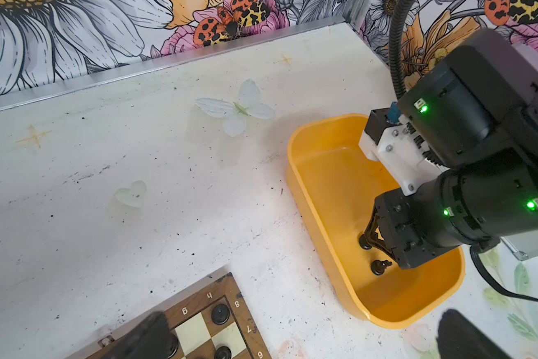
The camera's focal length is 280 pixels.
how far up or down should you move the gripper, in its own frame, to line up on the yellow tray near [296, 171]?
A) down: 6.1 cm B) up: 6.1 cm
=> A)
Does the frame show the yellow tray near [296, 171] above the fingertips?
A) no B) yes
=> B)
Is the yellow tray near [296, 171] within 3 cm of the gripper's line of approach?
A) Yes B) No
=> B)
